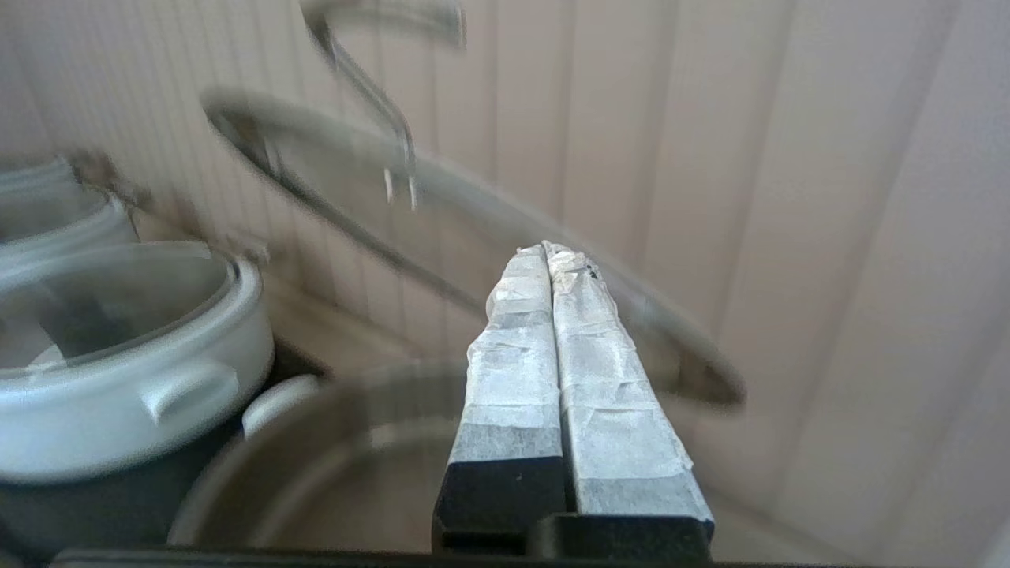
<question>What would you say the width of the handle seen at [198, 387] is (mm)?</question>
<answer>About 50 millimetres.</answer>
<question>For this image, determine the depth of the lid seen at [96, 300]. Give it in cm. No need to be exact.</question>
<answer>About 68 centimetres.</answer>
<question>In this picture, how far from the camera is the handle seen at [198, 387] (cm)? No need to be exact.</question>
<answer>About 52 centimetres.</answer>
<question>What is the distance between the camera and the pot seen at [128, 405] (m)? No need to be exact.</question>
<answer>About 0.49 metres.</answer>
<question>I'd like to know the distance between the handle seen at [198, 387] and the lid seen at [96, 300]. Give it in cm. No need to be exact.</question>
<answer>About 29 centimetres.</answer>
